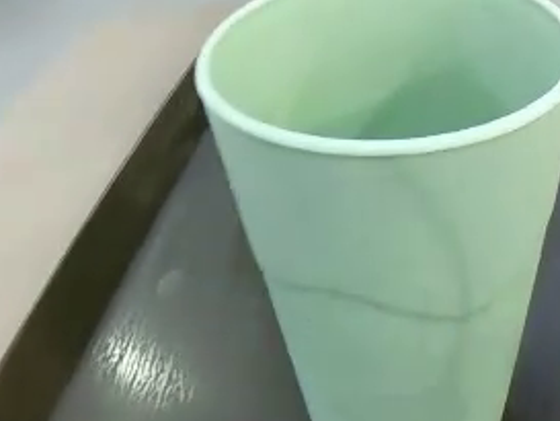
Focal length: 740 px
Tell me which of the spot at pixel (275, 411) and the spot at pixel (454, 311) is more distant from the lens. Answer: the spot at pixel (275, 411)
depth from camera for the spot at pixel (17, 19)
Report lengths in inches. Answer: around 120.7 inches
Could you estimate how far the spot at pixel (177, 192) is from the camera, in inches? Answer: around 16.0 inches
